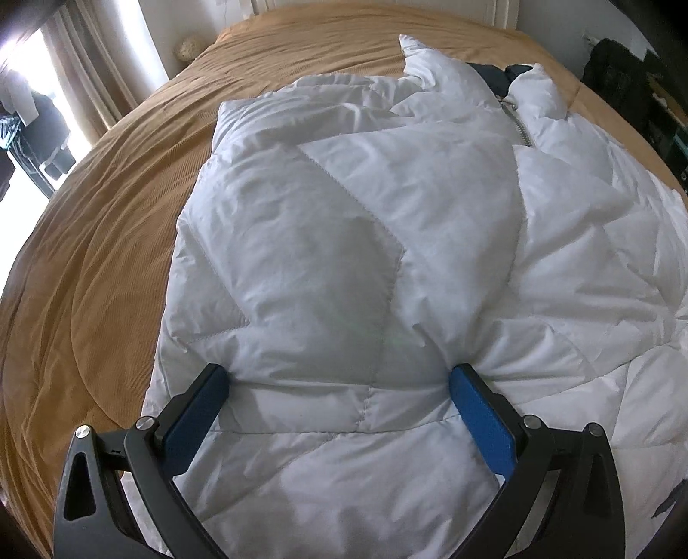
greater camera distance (the spot at [266, 381], the spot at [322, 483])	The spot at [266, 381]
the spot at [516, 374] camera distance	4 inches
viewer distance to the spot at [290, 336]	4 inches
greater camera distance (the spot at [504, 96], the spot at [255, 320])	The spot at [504, 96]
